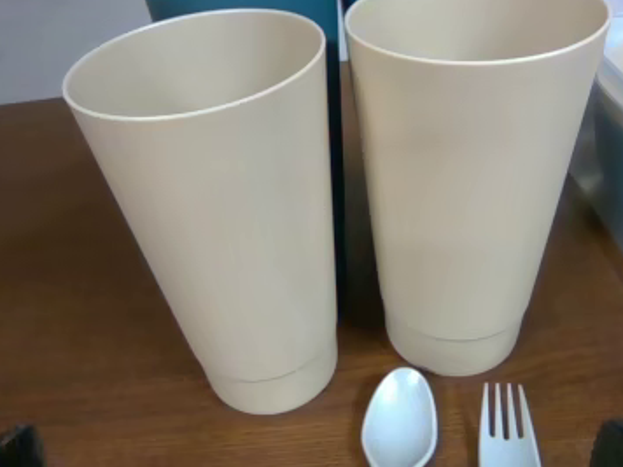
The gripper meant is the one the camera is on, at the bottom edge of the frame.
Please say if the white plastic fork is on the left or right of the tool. right
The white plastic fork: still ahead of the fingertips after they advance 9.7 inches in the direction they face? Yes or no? no
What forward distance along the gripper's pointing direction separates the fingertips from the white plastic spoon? 4.9 inches
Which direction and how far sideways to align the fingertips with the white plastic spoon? 1.3 inches right
